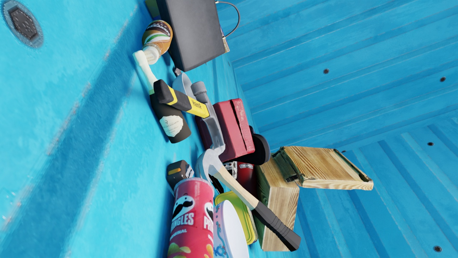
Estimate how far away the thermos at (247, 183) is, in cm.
110.9
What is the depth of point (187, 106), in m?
0.66
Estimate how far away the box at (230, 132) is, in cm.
89.8
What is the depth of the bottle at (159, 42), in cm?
68.8
